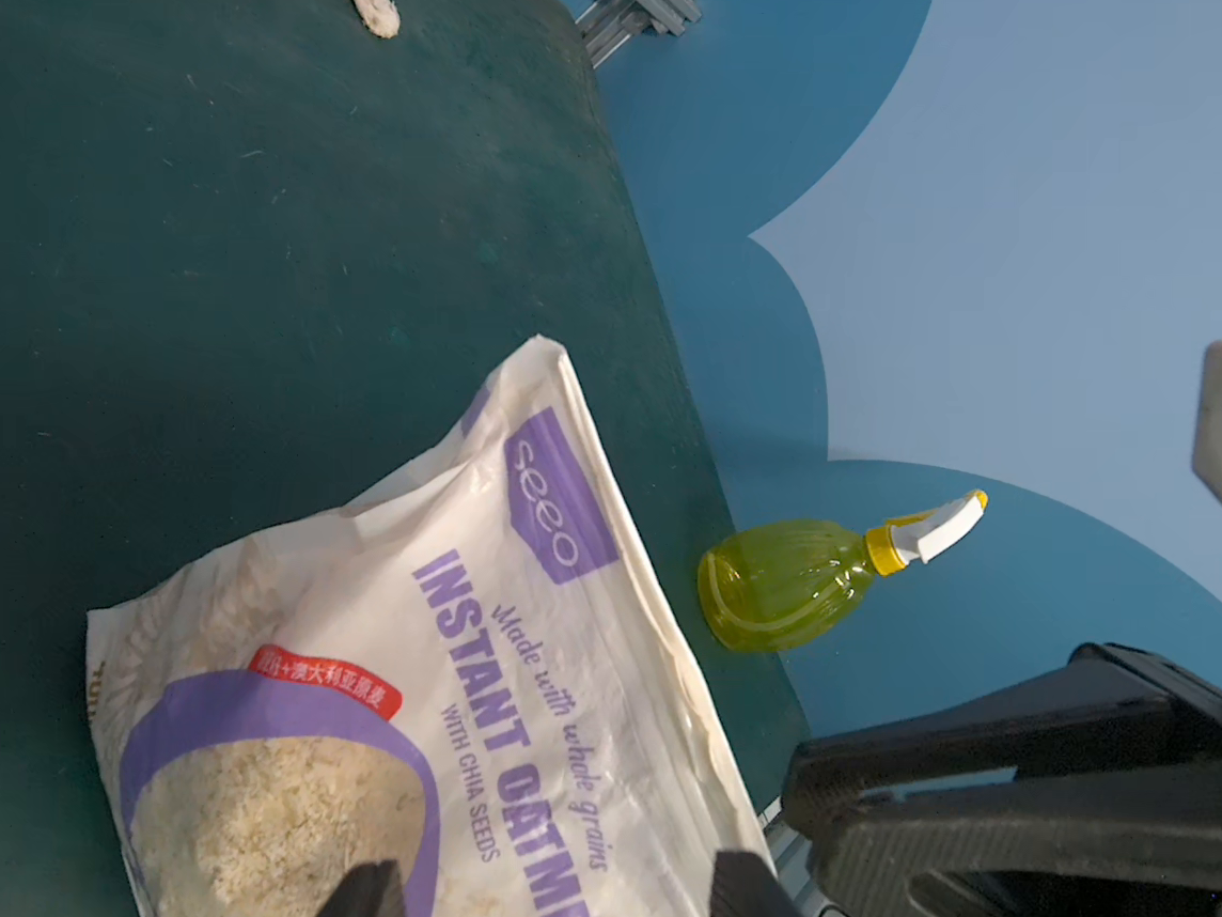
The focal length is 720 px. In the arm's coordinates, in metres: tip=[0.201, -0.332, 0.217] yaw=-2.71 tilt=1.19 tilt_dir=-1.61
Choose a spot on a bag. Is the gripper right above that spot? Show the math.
Bag: pixel (413, 679)
Going straight down, the gripper lands at: (50, 874)
Error right in the picture ≈ 0.023 m
Error up in the picture ≈ 0.037 m
Picture right, in the arm's axes = (cos(yaw), sin(yaw)) = (cos(-2.71), sin(-2.71)) = (-0.908, -0.418)
Picture up, in the arm's axes = (-sin(yaw), cos(yaw)) = (0.418, -0.908)
Move = error right · picture right + error up · picture up = 0.023 · (-0.908, -0.418) + 0.037 · (0.418, -0.908) = (-0.005, -0.043) m
New position = tip + move = (0.201, -0.332) + (-0.005, -0.043) = (0.196, -0.375) m
Length of the move = √((-0.005)² + (-0.043)²) = 0.043 m
Lined up (within 0.02 m)? 0.043 ≥ 0.02, so no
